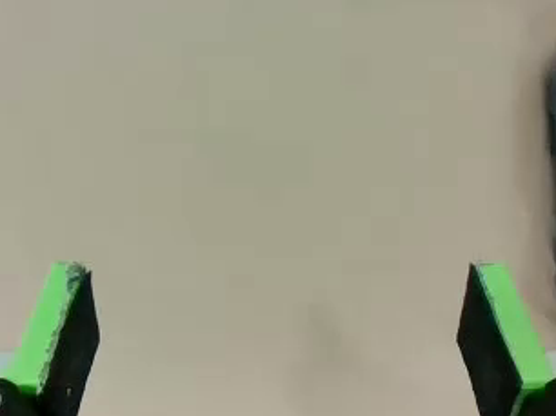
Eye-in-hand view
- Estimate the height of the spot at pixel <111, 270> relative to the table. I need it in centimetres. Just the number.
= 0.0
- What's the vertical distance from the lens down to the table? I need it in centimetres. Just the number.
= 32.4
